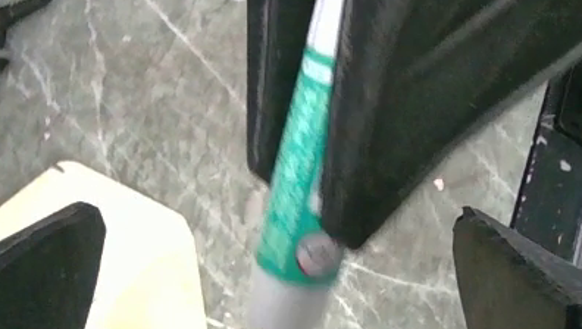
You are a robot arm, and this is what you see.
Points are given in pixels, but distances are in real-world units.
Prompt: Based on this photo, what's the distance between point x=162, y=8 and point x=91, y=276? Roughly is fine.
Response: Approximately 380 mm.

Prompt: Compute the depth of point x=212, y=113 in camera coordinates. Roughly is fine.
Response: Approximately 485 mm.

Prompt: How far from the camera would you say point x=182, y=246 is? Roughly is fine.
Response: Approximately 453 mm.

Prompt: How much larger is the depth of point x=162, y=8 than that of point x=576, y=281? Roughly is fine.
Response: Approximately 394 mm.

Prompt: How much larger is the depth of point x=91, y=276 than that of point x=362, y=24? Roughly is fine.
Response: Approximately 45 mm.

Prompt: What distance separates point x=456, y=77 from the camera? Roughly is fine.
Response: Approximately 117 mm.

